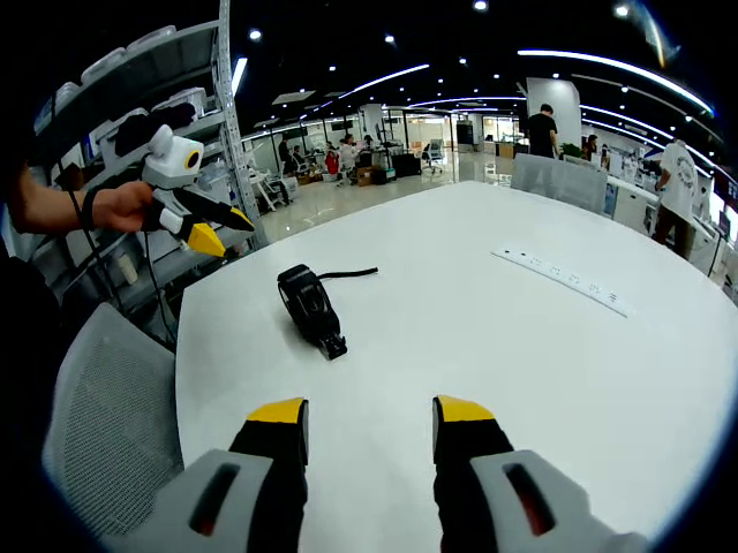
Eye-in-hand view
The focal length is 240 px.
- pixel (543, 394) distance from lens: 18.4cm.
- pixel (376, 298) range from camera: 35.5cm.
- depth of pixel (436, 150): 479.8cm.
- Euclidean distance pixel (389, 398) to pixel (490, 152): 626.1cm.
- pixel (461, 221) vs pixel (486, 168) farther: Pixel (486, 168).
- estimated depth of pixel (389, 398): 22.1cm.
- 3D dist pixel (543, 394) to pixel (376, 298): 25.6cm.
- lens-to-pixel (490, 152) distance: 475.0cm.
